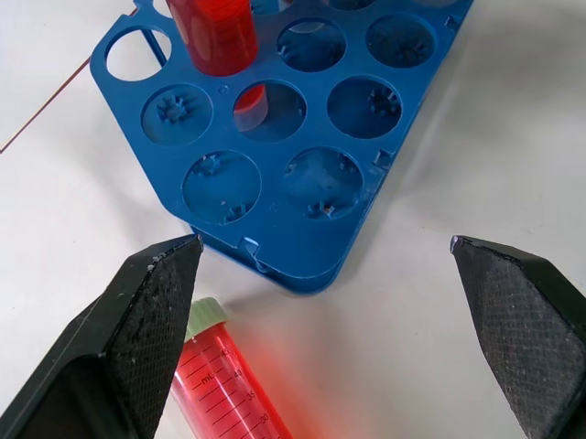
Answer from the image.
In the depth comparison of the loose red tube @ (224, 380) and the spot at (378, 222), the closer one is the loose red tube @ (224, 380).
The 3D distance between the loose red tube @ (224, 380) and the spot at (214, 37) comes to 4.6 inches.
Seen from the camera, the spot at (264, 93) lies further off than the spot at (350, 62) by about 0.9 inches.
